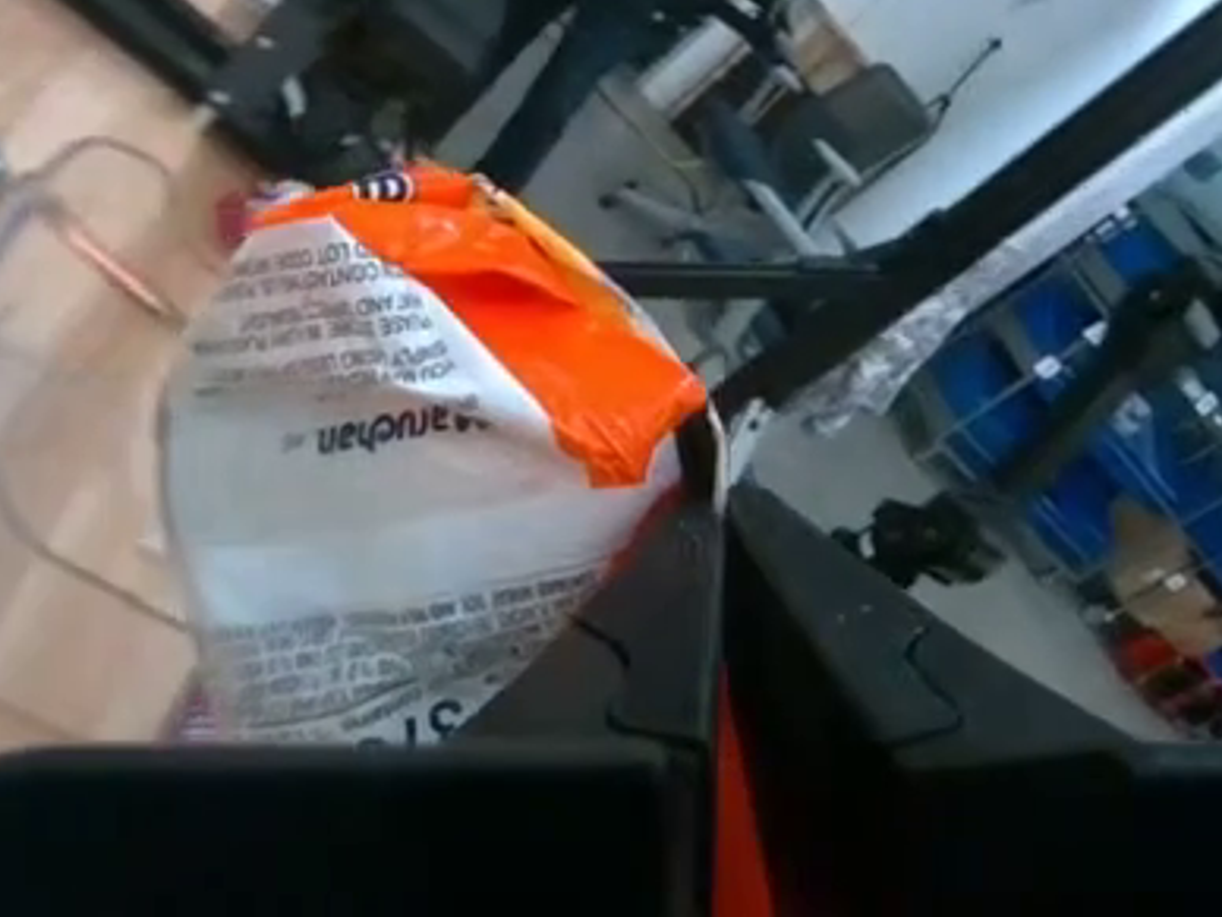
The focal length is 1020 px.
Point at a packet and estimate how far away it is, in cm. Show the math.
Location: (423, 464)
Edges: (162, 453), (672, 453)
Span in the image = 672 - 162 = 510 px
Real span ≈ 5.8 cm
Distance = focal length × real span / span in the image = 1020 × 5.8 / 510 = 11.6 cm
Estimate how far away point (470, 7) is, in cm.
60.2
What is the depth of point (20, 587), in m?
0.36
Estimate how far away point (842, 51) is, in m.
4.43
